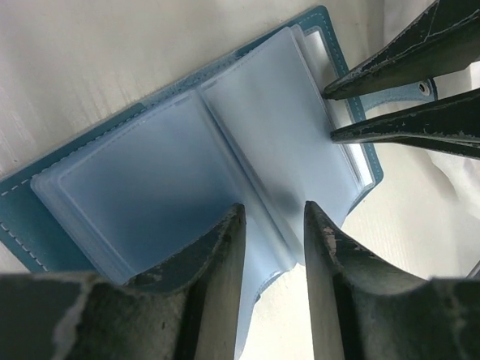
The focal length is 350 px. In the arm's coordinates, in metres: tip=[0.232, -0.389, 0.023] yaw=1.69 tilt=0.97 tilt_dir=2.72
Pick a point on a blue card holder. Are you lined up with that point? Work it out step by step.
Blue card holder: pixel (8, 207)
Spot straight below the gripper: (257, 205)
Gap right in the picture ≈ -0.089 m
Gap up in the picture ≈ 0.011 m
Picture right, in the arm's axes = (cos(yaw), sin(yaw)) = (cos(1.69), sin(1.69)) = (-0.119, 0.993)
Picture up, in the arm's axes = (-sin(yaw), cos(yaw)) = (-0.993, -0.119)
Move = gap right × picture right + gap up × picture up = -0.089 × (-0.119, 0.993) + 0.011 × (-0.993, -0.119) = (0.000, -0.090) m
New position = tip + move = (0.232, -0.389) + (0.000, -0.090) = (0.232, -0.479) m
Length of the move = √(0.000² + (-0.090)²) = 0.090 m
Lined up (within 0.02 m)? 0.090 ≥ 0.02, so no
